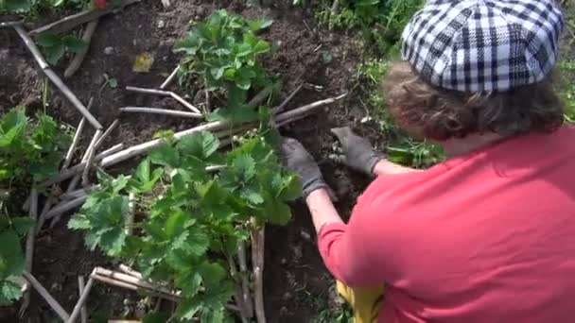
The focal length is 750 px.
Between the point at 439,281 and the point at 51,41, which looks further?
the point at 51,41

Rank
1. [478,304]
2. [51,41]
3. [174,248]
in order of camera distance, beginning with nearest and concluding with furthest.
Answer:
[478,304], [174,248], [51,41]

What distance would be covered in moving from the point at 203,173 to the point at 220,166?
0.11 metres

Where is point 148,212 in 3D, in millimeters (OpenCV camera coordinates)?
(-451, 165, 2457)

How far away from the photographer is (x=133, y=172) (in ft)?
8.28

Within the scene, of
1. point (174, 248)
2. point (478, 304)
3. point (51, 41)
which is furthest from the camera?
point (51, 41)

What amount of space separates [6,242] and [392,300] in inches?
49.0

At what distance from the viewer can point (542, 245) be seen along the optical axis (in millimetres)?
1478

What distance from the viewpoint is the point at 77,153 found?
2.61 meters

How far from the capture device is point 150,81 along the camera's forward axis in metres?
2.67

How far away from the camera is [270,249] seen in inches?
97.8

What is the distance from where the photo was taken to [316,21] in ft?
8.93

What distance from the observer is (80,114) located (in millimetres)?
2645

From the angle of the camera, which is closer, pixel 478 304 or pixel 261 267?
pixel 478 304

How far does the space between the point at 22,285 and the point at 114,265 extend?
30 cm

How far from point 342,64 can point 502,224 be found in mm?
1308

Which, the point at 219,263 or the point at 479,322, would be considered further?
the point at 219,263

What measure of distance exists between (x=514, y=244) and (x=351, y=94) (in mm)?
1259

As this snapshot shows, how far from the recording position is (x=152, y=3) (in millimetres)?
2764

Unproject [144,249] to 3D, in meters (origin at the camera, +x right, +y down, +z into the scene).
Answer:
(-0.42, 0.26, 2.23)

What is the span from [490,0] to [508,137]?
0.28m

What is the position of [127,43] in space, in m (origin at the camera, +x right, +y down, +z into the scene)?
(-0.57, -0.42, 2.71)

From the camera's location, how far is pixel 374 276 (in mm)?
1714
